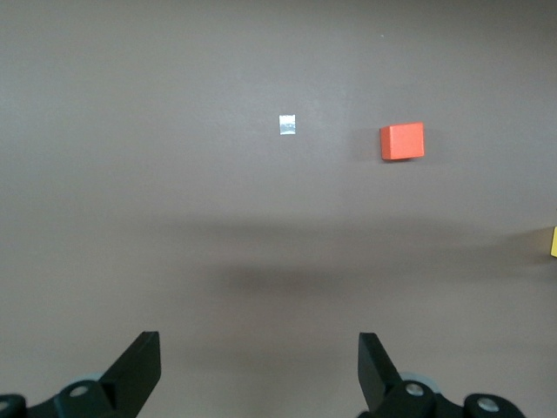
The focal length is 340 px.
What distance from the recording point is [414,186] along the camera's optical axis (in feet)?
1.80

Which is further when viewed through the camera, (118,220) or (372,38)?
(118,220)

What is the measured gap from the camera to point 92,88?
0.53 metres

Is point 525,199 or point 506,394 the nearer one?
point 525,199

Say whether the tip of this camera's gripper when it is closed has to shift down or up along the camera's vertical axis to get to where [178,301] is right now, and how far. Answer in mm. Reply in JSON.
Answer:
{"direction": "down", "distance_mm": 92}

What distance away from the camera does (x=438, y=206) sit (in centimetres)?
55.3

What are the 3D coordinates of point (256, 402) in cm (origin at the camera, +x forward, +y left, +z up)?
(61.5, 4.6, -34.8)

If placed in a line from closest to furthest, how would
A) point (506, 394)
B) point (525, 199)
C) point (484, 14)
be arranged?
point (484, 14) < point (525, 199) < point (506, 394)

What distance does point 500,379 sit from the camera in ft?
1.97

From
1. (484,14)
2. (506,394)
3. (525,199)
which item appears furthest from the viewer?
(506,394)

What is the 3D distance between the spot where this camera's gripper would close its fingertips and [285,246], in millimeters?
402

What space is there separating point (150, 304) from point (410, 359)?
46.9 cm

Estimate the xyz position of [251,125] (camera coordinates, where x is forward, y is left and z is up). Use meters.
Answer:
(0.535, 0.046, 0.138)

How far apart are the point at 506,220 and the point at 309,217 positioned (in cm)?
32.8

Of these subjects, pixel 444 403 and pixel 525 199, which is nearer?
pixel 444 403

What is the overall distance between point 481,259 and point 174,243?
519mm

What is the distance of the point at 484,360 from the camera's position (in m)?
0.60

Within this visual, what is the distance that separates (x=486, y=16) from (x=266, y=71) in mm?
341

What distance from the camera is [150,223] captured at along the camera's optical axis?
56.2cm

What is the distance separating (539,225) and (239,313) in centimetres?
52.6

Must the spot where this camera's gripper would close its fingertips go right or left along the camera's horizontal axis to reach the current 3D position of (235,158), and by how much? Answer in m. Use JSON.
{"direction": "left", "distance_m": 0.063}

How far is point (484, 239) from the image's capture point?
0.56 meters

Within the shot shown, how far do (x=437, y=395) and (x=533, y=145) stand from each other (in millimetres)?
583

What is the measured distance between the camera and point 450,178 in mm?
545

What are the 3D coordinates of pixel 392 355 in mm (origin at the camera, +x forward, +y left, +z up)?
(595, -197, -254)

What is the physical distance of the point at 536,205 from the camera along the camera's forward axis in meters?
0.55

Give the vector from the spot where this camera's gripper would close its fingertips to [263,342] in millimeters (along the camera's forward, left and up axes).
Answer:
(430, 21, -167)
